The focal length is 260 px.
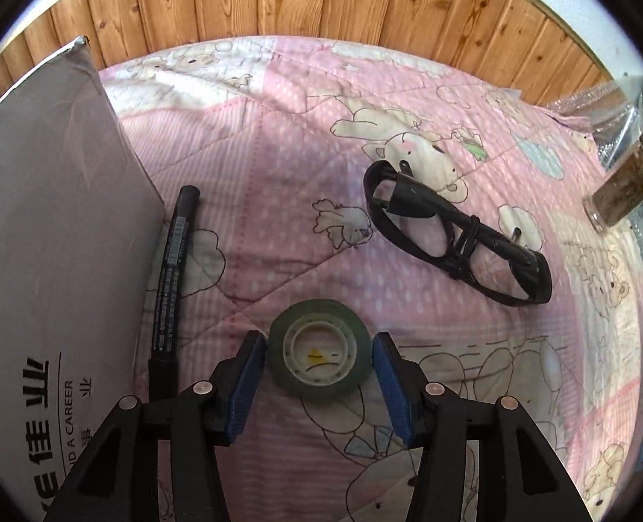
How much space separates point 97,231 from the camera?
0.247 feet

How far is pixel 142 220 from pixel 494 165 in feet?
0.929

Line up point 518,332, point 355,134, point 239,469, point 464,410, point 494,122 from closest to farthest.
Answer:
point 464,410 < point 239,469 < point 518,332 < point 355,134 < point 494,122

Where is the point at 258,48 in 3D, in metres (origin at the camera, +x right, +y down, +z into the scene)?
(-0.080, -0.279, 0.254)

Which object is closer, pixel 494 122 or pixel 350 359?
pixel 350 359

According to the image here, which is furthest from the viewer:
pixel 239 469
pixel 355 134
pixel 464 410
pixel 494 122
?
pixel 494 122

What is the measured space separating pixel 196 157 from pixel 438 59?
1.358 ft

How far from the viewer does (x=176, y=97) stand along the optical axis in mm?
197

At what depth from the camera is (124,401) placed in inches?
2.38

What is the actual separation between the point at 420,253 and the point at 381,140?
3.92 inches

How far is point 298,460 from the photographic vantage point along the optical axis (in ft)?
0.318

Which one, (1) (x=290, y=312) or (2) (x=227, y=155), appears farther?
(2) (x=227, y=155)

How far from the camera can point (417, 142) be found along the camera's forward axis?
19.1 centimetres

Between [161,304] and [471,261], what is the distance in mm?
182

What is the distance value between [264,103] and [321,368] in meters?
0.206

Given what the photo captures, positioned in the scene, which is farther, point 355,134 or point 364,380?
point 355,134

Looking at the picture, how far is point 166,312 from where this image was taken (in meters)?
0.110

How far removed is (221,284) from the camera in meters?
0.129

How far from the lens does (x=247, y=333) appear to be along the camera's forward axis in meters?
0.114

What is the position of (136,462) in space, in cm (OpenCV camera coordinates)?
(-4.8, 5.2, 4.0)

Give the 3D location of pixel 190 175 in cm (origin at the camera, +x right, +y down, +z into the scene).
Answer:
(-8.8, -5.9, 15.6)

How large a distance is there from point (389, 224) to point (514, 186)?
163 millimetres

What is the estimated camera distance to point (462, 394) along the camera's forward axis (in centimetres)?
11.7
